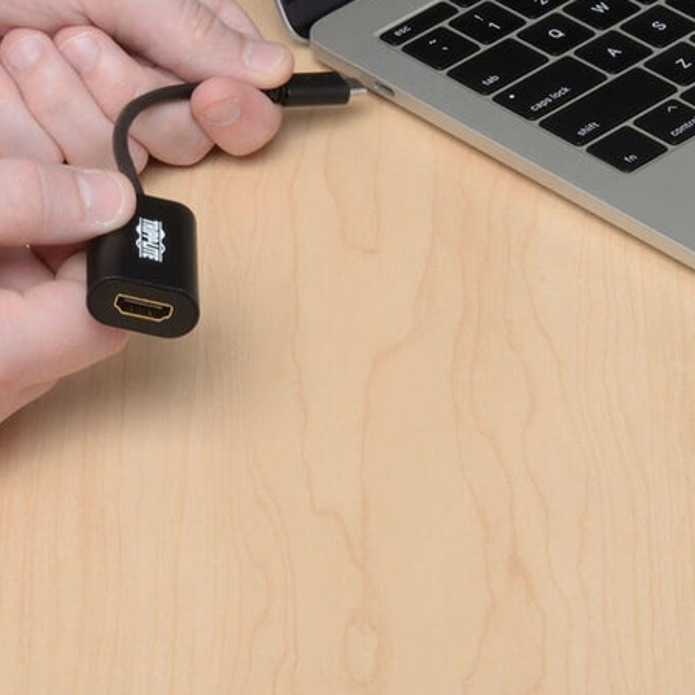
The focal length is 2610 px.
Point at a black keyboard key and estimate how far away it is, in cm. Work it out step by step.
Position in the image: (609, 106)
Edges: (553, 133), (666, 81)
Apparent size = sqrt((666 - 553)^2 + (133 - 81)^2) = 124 px
Real size ≈ 4.0 cm
Distance = focal length * real size / apparent size = 2610 * 4.0 / 124 = 84.2 cm
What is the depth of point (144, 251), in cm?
75.4
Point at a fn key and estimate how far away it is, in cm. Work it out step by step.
Position in the image: (627, 149)
Edges: (587, 149), (666, 149)
Apparent size = 666 - 587 = 79 px
Real size ≈ 2.5 cm
Distance = focal length * real size / apparent size = 2610 * 2.5 / 79 = 82.6 cm
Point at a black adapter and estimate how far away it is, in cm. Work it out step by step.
Position in the image: (166, 226)
Edges: (101, 322), (296, 75)
Apparent size = sqrt((296 - 101)^2 + (322 - 75)^2) = 315 px
Real size ≈ 9.1 cm
Distance = focal length * real size / apparent size = 2610 * 9.1 / 315 = 75.4 cm
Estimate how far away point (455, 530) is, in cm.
74.1
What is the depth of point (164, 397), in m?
0.786
